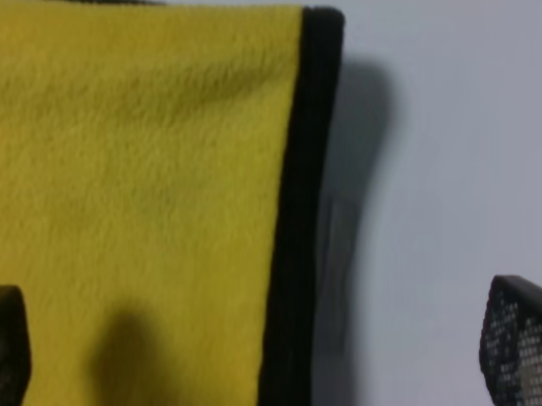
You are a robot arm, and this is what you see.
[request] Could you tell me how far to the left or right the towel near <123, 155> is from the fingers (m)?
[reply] Left: 0.032 m
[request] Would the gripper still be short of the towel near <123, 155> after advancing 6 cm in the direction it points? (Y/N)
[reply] N
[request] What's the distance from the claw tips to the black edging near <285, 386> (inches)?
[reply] 0.8 in
